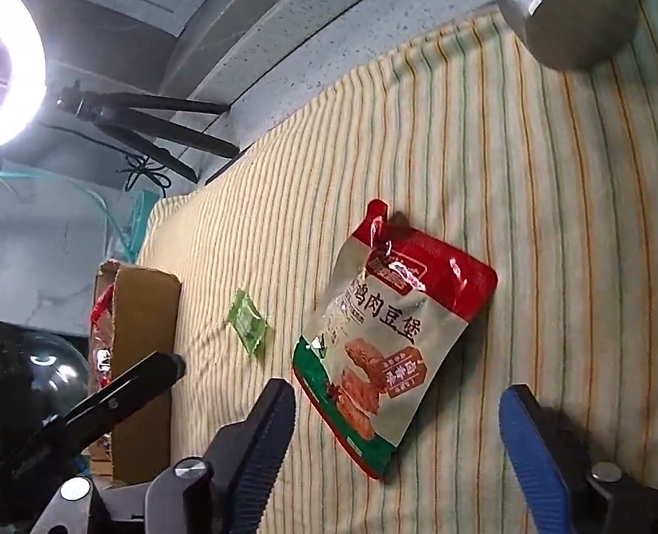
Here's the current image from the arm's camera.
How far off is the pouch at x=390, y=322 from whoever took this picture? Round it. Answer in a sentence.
The camera's distance to the pouch at x=390, y=322 comes out to 15cm.
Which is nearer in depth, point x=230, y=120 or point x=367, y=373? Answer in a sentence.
The nearer to the camera, of point x=230, y=120 and point x=367, y=373, is point x=367, y=373.
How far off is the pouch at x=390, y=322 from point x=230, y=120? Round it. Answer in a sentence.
The straight-line distance between point x=230, y=120 and the pouch at x=390, y=322 is 39cm.
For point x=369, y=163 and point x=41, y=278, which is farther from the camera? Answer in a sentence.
In terms of distance to the camera, between point x=369, y=163 and point x=41, y=278 the larger belongs to point x=41, y=278.
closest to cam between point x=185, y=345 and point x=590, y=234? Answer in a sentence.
In this photo, of point x=185, y=345 and point x=590, y=234, the one closer to the camera is point x=590, y=234.
